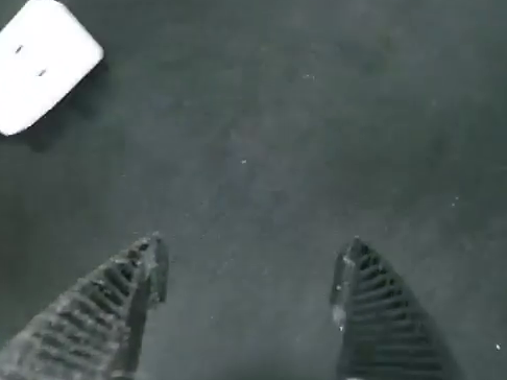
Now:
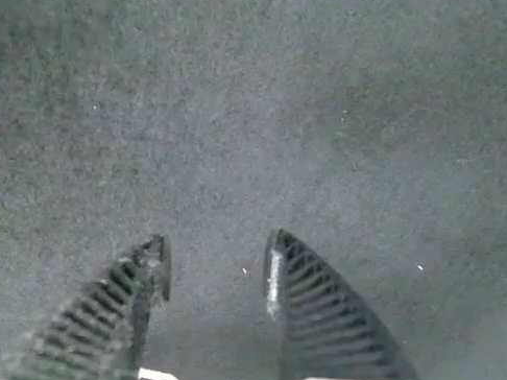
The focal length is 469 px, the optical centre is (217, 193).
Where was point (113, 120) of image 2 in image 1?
[260, 168]
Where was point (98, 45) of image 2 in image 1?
[263, 104]
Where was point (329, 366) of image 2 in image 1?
on the gripper
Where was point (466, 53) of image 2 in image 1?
out of view
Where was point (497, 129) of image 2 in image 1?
out of view
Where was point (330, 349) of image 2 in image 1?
on the gripper
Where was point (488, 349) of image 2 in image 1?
out of view
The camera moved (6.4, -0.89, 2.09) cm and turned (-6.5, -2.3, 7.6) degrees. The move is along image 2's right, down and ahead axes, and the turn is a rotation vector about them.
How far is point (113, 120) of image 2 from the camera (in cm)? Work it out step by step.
Match in image 1: (260, 168)
Lens distortion: small
Without the rotation = (260, 168) rotated by (6.5, 2.3, -7.6) degrees = (272, 107)
Parallax in x = 272 - 113 = 159 px
Pixels from centre = 272 - 217 = 55 px
Depth = (focal length * move right - pixels from centre * move ahead) / parallax = (469 * 6.4 - 55 * 2.09) / 159 = (3001.6 - 114.95) / 159 = 2886.65 / 159 = 18.2 cm
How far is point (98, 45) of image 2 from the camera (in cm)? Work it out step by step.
Match in image 1: (263, 104)
Lens distortion: small
Without the rotation = (263, 104) rotated by (6.5, 2.3, -7.6) degrees = (267, 40)
Parallax in x = 267 - 98 = 169 px
Pixels from centre = 267 - 217 = 50 px
Depth = (focal length * move right - pixels from centre * move ahead) / parallax = (469 * 6.4 - 50 * 2.09) / 169 = (3001.6 - 104.5) / 169 = 2897.1 / 169 = 17.1 cm
